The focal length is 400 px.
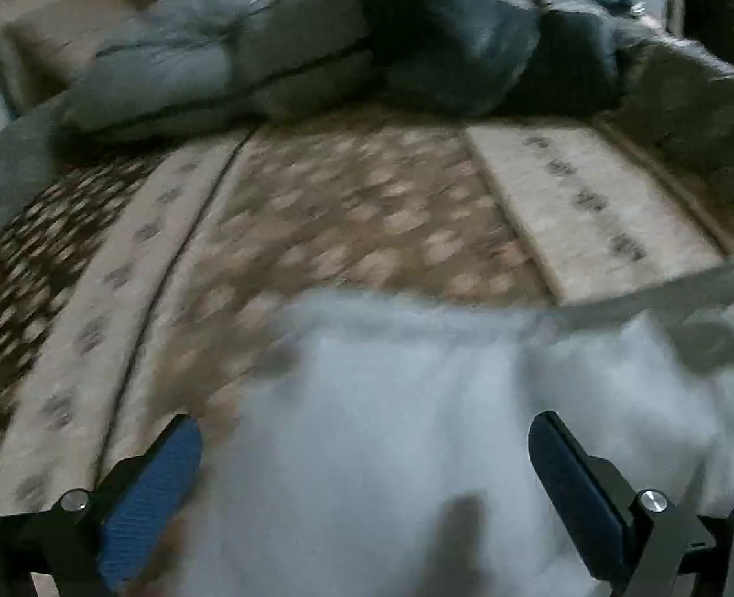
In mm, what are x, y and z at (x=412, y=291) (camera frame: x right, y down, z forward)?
(42, -6, 362)

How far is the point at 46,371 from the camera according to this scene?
1.113 feet

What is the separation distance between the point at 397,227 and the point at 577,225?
21.7 centimetres

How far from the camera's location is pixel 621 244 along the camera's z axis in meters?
0.394

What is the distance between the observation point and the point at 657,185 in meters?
0.476

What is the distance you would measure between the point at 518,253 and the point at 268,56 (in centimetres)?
68.4

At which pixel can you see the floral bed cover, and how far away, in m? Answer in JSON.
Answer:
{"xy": [350, 216], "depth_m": 0.462}

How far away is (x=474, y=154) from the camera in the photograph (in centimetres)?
57.4

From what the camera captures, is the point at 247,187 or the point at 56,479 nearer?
the point at 56,479

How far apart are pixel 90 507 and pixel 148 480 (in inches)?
0.81

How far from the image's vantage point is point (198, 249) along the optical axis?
464 mm

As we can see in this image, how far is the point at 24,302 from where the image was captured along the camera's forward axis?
43.9cm

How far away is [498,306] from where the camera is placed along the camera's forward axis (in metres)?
0.341

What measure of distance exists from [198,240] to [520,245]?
15.33 inches

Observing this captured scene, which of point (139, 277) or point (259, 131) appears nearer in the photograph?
point (139, 277)

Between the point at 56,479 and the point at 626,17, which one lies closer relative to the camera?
the point at 56,479

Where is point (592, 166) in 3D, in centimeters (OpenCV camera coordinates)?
(35.6, -20.9, 53.5)

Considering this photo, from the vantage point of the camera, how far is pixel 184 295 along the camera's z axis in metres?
0.402

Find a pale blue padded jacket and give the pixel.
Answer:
[427, 476]
